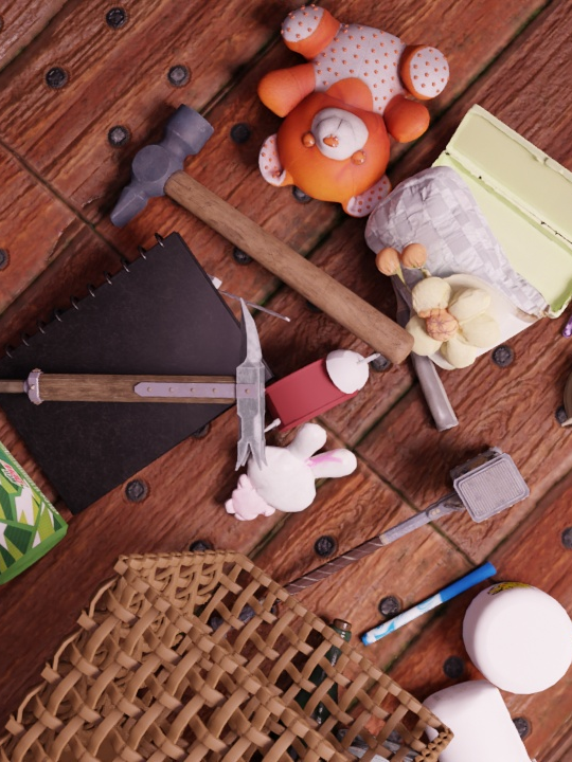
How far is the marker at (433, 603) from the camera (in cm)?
91.4
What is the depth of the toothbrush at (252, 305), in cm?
85.7
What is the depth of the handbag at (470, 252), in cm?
87.3
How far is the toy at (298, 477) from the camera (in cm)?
89.9
